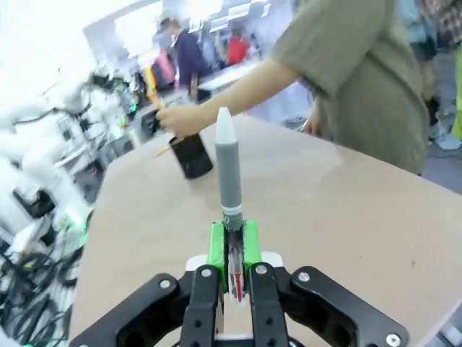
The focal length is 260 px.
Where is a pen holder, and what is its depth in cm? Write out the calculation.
Pixel: (190, 151)
Endpoints: (183, 139), (201, 175)
Size in the image = sqrt((201 - 183)**2 + (175 - 139)**2) = 40 px
True size ~ 9.7 cm
Distance = focal length * true size / size in the image = 260 * 9.7 / 40 = 63.0 cm
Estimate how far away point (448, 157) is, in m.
1.53
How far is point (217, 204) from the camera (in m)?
0.48
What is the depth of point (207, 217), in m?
0.46
